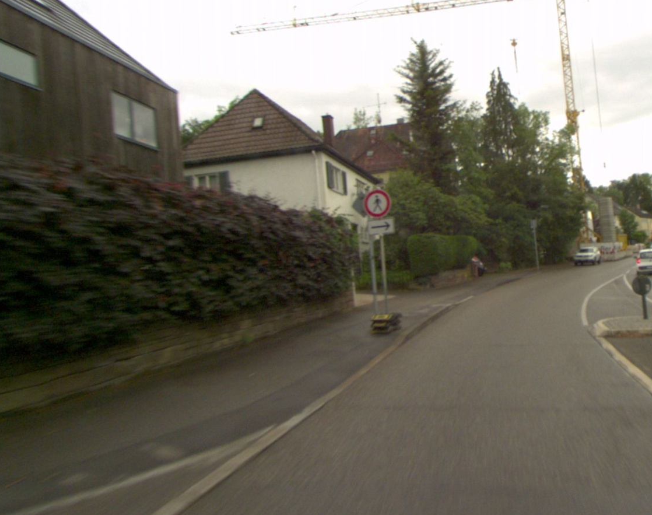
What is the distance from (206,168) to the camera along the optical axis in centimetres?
2843

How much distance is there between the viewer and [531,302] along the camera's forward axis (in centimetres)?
1730

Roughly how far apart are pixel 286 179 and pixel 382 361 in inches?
752

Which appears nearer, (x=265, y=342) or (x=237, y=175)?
(x=265, y=342)

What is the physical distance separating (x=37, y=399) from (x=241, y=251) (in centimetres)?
416

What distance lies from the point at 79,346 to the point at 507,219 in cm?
3732

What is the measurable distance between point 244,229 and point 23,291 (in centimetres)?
429

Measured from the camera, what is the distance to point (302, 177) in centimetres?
2673

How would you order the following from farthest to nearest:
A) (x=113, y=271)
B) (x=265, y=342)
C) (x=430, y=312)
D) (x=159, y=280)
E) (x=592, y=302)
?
(x=592, y=302) > (x=430, y=312) > (x=265, y=342) > (x=159, y=280) > (x=113, y=271)

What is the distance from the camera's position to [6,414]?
6.22 meters

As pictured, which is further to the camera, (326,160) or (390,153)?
(390,153)

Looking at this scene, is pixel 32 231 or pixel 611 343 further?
pixel 611 343

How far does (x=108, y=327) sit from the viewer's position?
7210 mm

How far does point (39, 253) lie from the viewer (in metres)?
6.37

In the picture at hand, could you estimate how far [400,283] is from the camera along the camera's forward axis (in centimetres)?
2544

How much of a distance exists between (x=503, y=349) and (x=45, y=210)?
23.0 ft

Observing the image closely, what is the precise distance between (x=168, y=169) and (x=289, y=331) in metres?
8.93

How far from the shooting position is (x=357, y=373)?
806cm

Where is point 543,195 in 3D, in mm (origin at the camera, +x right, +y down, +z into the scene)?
(18045, -5156, 41073)

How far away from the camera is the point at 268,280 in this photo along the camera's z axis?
10878mm

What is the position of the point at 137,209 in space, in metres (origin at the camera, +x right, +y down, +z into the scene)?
(-2.52, -0.69, 8.54)

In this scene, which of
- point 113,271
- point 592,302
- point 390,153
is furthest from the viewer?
point 390,153

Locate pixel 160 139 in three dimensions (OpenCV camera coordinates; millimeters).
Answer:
(-4917, -3769, 18887)
